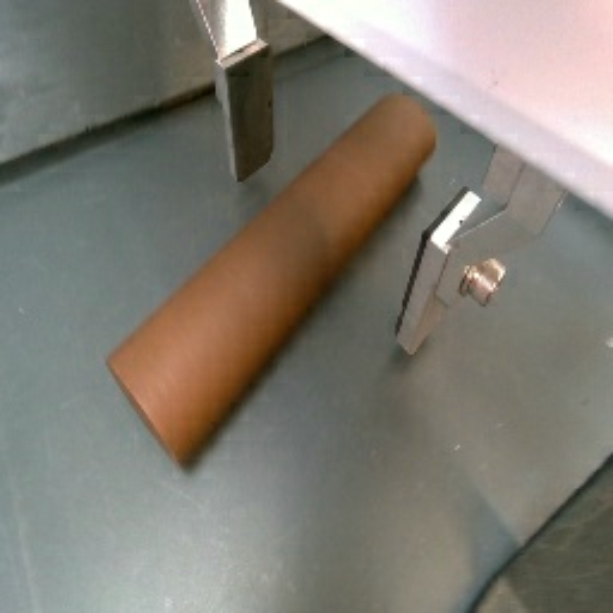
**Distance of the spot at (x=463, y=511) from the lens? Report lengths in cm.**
11 cm.

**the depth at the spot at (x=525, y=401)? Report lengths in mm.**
128 mm.

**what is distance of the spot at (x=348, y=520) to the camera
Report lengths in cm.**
11 cm.

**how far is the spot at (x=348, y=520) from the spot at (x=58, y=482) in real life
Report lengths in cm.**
9 cm.

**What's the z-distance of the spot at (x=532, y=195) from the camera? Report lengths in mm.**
90 mm.

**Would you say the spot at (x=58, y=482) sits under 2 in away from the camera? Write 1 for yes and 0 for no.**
0

